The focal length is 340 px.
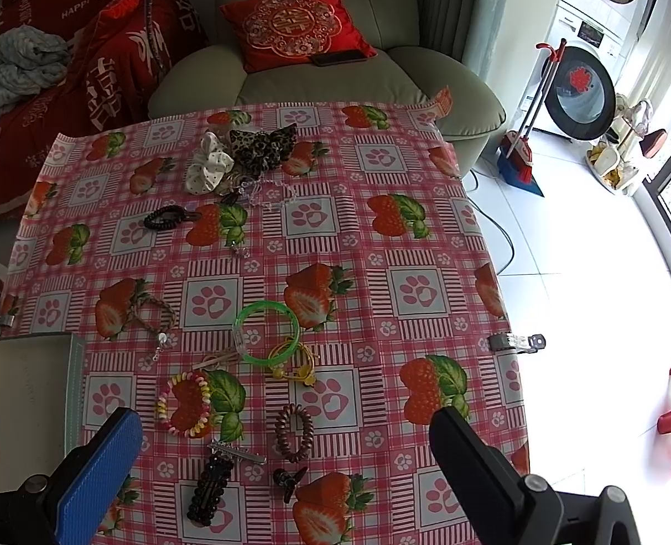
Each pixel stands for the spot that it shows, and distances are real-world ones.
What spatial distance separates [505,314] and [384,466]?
10.11 inches

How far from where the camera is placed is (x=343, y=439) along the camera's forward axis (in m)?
0.323

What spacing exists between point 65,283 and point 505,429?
0.628m

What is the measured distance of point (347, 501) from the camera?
0.290 metres

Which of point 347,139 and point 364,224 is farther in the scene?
point 347,139

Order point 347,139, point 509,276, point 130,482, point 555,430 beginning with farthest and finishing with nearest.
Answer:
point 509,276 > point 555,430 > point 347,139 > point 130,482

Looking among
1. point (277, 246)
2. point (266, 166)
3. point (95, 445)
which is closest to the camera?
point (95, 445)

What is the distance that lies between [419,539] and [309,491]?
0.447 feet

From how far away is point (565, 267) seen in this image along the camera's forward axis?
120.7 centimetres

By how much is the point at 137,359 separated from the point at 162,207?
0.779ft

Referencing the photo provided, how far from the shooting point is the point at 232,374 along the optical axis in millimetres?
347

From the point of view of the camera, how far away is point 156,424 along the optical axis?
1.012ft

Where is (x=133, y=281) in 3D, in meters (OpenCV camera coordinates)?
(-0.264, 0.006, 0.393)

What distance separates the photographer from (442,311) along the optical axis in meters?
0.410

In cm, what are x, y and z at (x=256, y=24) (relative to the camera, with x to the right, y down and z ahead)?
(-21.2, -82.4, 87.3)

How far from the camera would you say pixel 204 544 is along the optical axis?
249mm

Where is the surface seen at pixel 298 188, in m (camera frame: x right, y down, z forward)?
(-0.051, -0.124, 0.490)

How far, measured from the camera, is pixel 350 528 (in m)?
0.274

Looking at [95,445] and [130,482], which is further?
[130,482]

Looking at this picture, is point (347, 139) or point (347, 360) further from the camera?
point (347, 139)

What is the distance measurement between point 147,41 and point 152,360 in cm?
104.1

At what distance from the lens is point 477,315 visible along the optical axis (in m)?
0.413

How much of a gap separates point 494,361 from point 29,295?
677 millimetres
